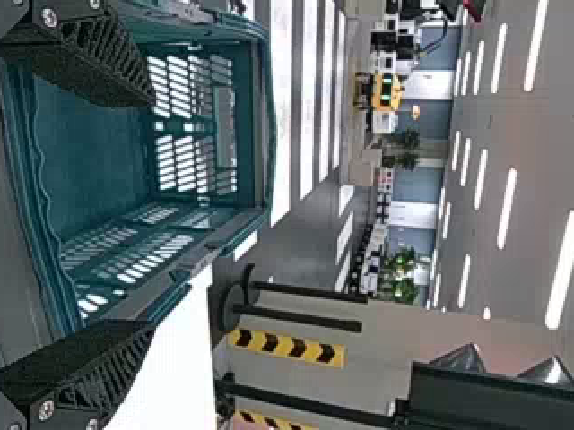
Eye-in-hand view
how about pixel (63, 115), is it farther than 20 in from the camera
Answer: no
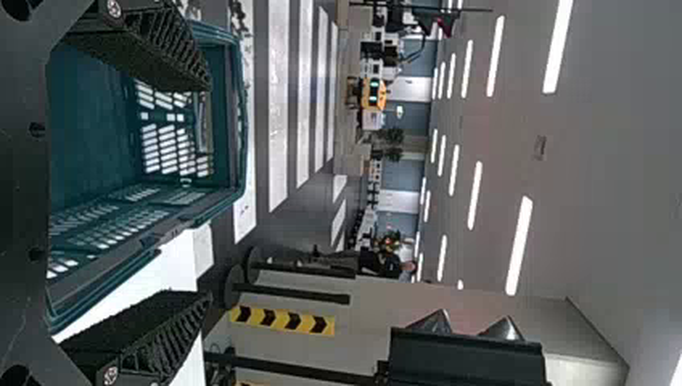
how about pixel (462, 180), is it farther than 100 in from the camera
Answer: yes
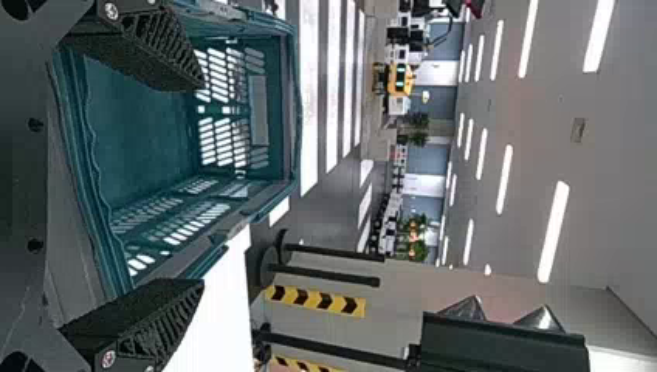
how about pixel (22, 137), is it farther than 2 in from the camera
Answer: yes
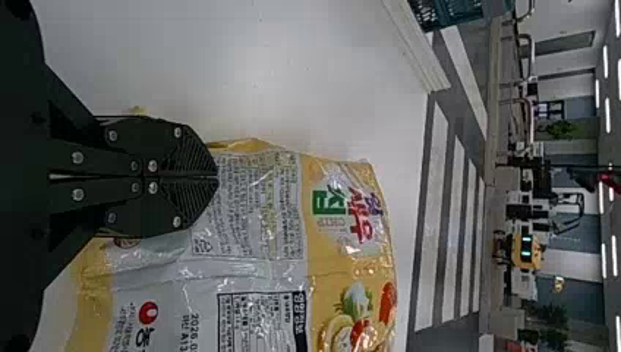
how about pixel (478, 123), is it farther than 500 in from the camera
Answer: no
